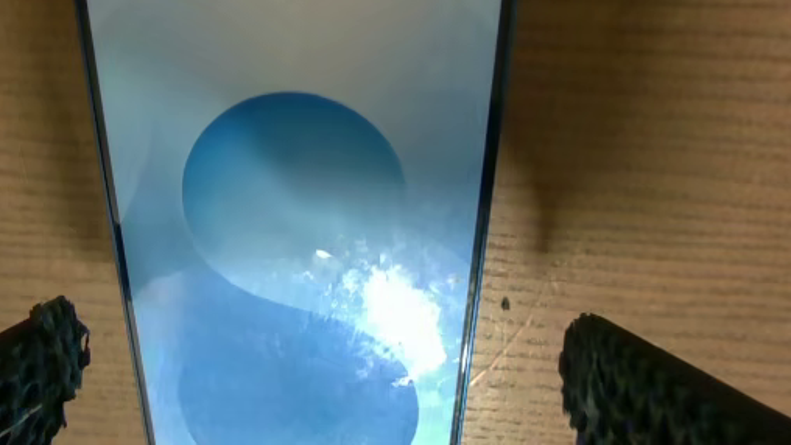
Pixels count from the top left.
fingertips to the phone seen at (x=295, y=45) under 1 inch? Write 1 for yes and 0 for no.
0

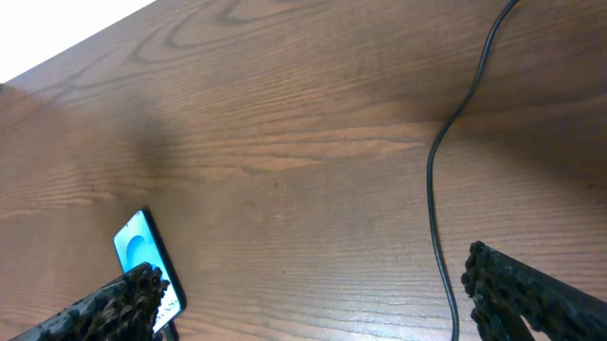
fingertips to the phone under 30 inches? Write 1 for yes and 0 for no.
1

